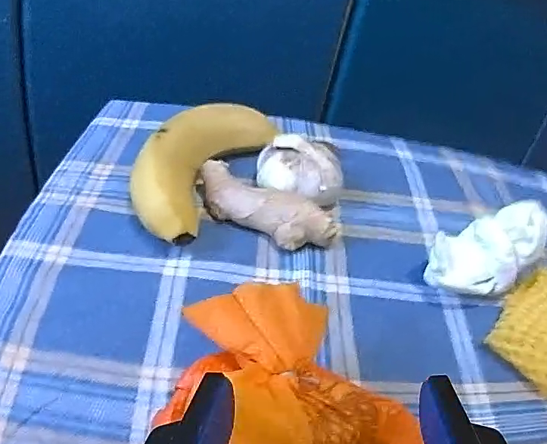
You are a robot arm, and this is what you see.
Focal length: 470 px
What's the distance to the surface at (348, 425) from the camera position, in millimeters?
133 millimeters
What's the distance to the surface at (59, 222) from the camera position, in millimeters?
252 millimeters
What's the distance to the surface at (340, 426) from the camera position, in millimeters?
131 millimeters
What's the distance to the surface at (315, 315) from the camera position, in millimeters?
157 millimeters
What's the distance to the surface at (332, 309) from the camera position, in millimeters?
234 millimeters
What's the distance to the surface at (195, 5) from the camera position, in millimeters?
465 millimeters
